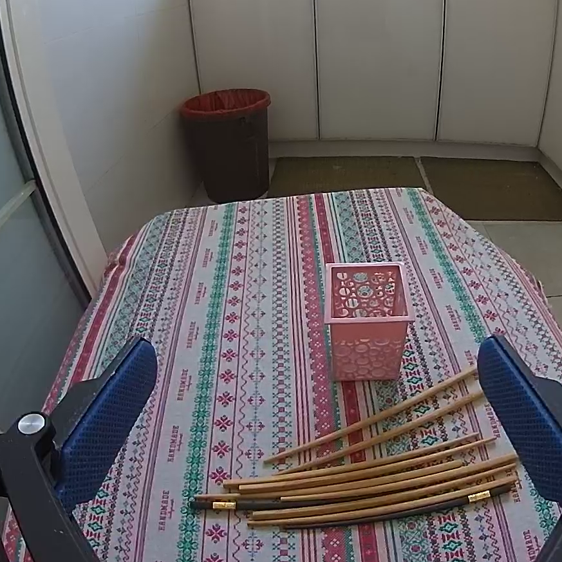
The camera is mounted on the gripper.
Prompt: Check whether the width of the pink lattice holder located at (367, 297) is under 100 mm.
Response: Yep.

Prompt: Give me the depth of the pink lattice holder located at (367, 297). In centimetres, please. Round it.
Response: Approx. 40 cm.

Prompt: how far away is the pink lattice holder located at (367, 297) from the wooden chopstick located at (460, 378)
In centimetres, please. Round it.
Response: Approx. 13 cm.

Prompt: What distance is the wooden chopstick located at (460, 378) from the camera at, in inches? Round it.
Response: Approx. 15 in.

